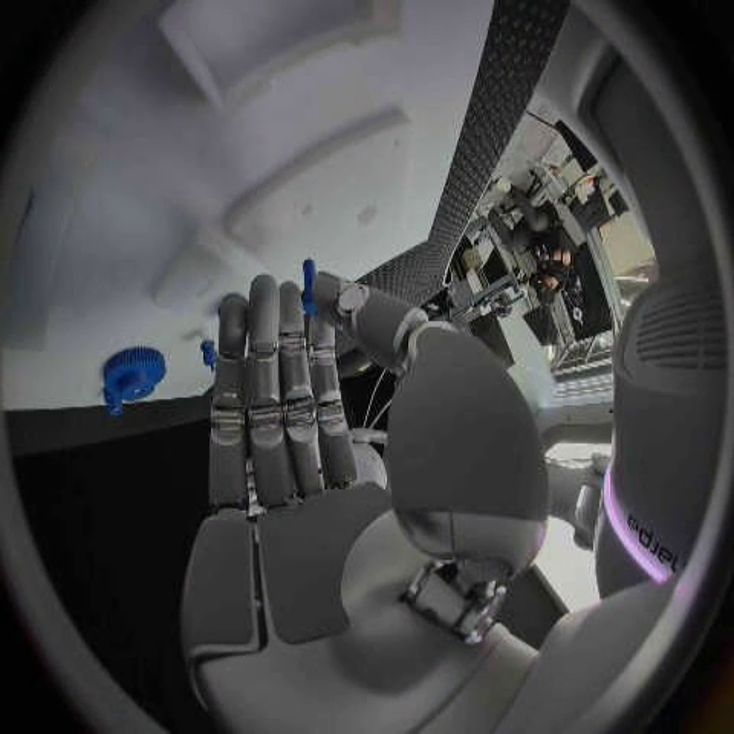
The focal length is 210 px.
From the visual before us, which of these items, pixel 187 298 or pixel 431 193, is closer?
pixel 187 298

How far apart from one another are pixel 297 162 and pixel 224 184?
0.038 meters

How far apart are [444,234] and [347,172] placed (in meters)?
0.210

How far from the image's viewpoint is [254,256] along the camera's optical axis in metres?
0.123

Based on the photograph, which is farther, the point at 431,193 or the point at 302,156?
the point at 431,193

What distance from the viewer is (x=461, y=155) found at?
0.129 meters

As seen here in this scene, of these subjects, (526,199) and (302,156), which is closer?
(302,156)

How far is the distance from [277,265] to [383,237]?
107 mm

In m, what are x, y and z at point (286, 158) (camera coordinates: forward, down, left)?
(0.079, -0.083, 0.037)

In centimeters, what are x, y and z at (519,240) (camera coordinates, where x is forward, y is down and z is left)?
(173.9, -112.4, -176.4)

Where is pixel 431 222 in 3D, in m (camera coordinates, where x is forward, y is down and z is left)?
(0.211, -0.135, -0.082)

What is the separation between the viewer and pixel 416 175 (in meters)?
0.132

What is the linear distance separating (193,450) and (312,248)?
16.69 inches

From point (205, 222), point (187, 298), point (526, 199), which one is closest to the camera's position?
point (205, 222)

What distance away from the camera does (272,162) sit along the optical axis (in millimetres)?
78

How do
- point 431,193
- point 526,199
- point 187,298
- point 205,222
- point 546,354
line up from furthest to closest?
point 546,354 > point 526,199 > point 431,193 > point 187,298 > point 205,222

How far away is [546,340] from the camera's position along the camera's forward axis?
253.7 centimetres

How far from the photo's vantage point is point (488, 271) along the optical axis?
1.288 m

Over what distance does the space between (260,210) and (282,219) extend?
1.5 centimetres

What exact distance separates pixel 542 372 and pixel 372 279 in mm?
4135

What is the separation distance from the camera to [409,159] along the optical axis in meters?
0.114

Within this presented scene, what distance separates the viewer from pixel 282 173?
0.277 feet

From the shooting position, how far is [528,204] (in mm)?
1449
